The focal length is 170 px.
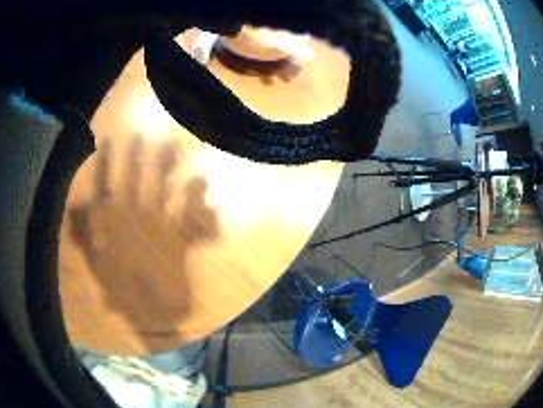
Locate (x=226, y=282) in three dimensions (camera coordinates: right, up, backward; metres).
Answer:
(-0.056, -0.095, -0.190)

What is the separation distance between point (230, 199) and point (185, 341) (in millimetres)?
200

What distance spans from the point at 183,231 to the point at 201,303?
3.56 inches

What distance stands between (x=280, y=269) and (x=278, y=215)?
0.072m

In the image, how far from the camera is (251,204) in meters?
0.205

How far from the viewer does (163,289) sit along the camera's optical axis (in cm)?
16.6

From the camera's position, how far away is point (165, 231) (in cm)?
17.2

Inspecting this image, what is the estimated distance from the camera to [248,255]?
202mm

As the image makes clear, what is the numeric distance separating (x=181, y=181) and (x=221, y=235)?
3.03 inches

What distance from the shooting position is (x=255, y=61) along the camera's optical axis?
0.213m

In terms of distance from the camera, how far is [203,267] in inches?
7.22

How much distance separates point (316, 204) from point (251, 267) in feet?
0.405

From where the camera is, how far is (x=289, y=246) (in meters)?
0.219

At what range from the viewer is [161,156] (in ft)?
0.560

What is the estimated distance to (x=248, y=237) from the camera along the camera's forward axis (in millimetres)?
203

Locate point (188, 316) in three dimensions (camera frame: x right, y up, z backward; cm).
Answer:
(-10.6, -13.8, -17.2)

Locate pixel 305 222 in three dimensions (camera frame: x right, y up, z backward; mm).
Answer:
(46, -25, -229)

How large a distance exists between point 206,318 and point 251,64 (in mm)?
357
